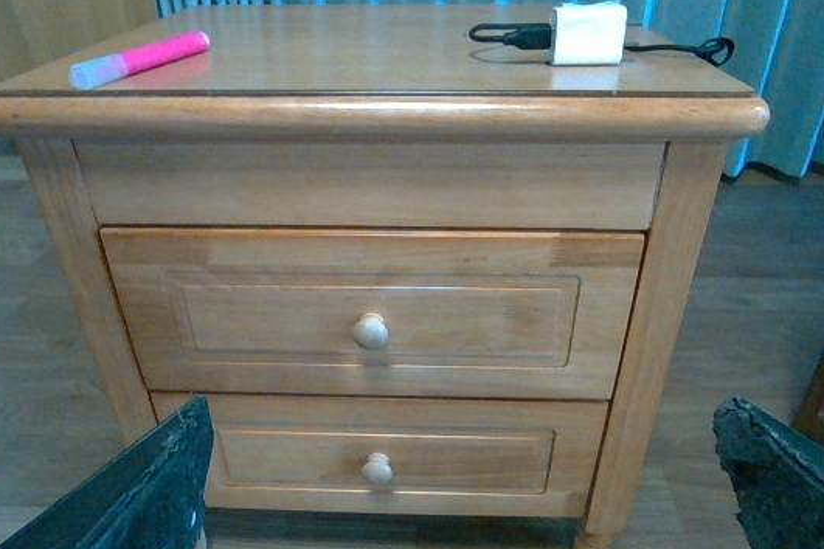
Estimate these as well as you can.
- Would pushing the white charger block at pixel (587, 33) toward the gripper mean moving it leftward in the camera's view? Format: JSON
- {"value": "yes"}
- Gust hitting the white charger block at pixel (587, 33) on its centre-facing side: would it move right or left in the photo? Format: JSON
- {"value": "right"}
